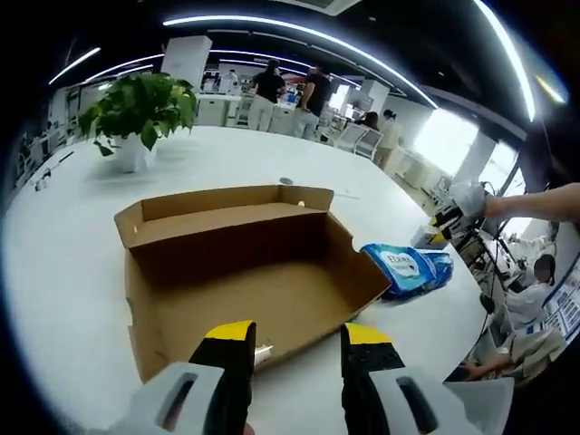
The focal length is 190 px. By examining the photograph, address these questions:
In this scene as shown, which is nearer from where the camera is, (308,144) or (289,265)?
(289,265)

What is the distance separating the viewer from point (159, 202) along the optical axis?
0.268 metres

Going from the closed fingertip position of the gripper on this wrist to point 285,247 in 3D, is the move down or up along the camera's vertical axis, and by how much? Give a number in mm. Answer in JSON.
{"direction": "up", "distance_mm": 30}

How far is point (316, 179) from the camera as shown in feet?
1.998

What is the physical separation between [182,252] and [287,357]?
18.3cm

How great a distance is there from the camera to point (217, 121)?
237.2 centimetres

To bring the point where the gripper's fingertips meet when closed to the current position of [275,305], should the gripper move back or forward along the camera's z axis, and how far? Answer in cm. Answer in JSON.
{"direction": "forward", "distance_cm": 12.7}

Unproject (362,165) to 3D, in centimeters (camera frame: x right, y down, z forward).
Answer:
(34.2, -37.7, 94.6)

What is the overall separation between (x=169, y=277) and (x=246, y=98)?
2877mm

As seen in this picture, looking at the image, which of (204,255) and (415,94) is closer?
(204,255)

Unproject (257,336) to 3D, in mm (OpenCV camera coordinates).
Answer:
(-51, 127, 211)

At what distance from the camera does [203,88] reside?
338.8 cm

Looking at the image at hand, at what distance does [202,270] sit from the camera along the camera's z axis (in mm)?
239

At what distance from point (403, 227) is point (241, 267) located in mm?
518

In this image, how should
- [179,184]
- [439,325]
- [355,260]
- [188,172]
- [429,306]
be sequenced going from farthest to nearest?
[188,172] > [179,184] > [429,306] > [439,325] > [355,260]

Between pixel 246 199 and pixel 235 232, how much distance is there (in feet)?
0.536

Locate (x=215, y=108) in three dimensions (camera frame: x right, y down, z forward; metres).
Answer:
(-1.255, -1.903, 2.199)

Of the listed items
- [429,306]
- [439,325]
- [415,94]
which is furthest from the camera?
[415,94]

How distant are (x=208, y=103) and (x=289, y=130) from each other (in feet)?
4.469

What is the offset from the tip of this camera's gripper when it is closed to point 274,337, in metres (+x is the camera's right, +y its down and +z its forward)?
(-0.029, 0.079, 0.092)

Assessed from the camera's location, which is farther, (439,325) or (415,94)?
(415,94)

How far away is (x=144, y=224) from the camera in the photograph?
23.6 cm

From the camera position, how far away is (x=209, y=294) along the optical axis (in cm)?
23.2

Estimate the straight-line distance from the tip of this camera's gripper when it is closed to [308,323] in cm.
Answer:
14.0

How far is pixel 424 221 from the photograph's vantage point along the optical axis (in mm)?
675

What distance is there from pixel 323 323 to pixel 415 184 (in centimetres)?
432.1

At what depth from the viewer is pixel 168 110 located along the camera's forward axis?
33.9 centimetres
